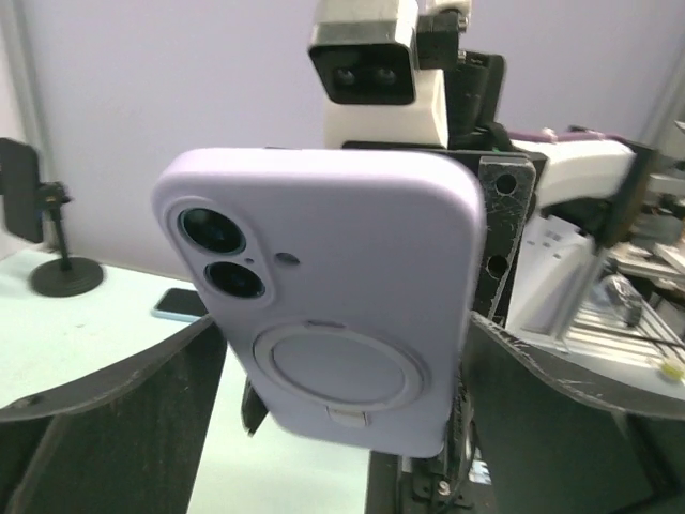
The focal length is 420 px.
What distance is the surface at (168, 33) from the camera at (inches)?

Its depth is about 25.9 in.

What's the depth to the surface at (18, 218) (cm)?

Approximately 62.6 cm.

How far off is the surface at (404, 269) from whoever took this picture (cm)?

The camera is 9.6 cm from the surface at (404, 269).

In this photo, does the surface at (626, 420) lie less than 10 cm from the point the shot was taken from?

yes

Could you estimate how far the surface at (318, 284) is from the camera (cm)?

Looks like 10.6 cm.

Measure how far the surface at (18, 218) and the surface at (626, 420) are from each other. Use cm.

~78.5 cm

